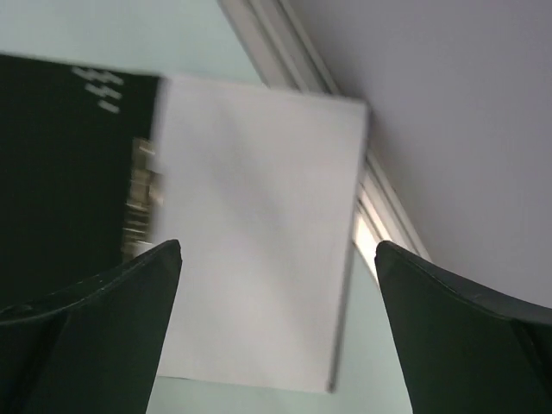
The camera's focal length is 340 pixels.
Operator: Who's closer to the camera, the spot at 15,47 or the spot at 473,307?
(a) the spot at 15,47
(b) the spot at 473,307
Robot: b
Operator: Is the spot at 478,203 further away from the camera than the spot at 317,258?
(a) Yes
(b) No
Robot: b
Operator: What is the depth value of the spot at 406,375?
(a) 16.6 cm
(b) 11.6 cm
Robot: b
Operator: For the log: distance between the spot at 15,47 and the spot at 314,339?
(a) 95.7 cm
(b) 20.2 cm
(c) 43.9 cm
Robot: c
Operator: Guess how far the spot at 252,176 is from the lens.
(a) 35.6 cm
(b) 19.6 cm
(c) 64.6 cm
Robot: a
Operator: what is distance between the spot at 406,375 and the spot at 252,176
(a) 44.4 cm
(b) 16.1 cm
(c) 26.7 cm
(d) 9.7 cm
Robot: c
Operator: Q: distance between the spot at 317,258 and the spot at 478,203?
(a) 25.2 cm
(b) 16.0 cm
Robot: b
